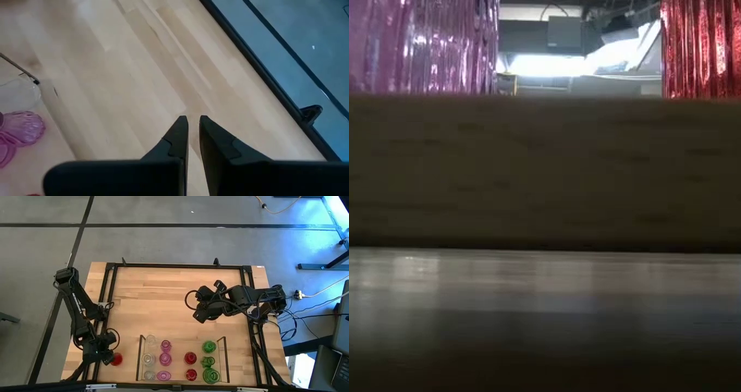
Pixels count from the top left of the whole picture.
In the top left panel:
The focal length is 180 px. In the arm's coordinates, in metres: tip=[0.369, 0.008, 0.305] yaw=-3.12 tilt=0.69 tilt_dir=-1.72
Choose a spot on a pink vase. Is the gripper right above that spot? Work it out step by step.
Pink vase: at (19, 128)
Spot straight below the gripper: (159, 147)
Gap right in the image ≈ -0.218 m
Gap up in the image ≈ 0.021 m
Image right, in the arm's axes = (cos(yaw), sin(yaw)) = (cos(-3.12), sin(-3.12)) = (-1.000, -0.022)
Image up, in the arm's axes = (-sin(yaw), cos(yaw)) = (0.022, -1.000)
Move = gap right × image right + gap up × image up = -0.218 × (-1.000, -0.022) + 0.021 × (0.022, -1.000) = (0.218, -0.016) m
Target = tip + move = (0.369, 0.008) + (0.218, -0.016) = (0.587, -0.008) m
Length of the move = √(0.218² + (-0.016)²) = 0.219 m
Lined up (within 0.02 m)? 0.219 ≥ 0.02, so no
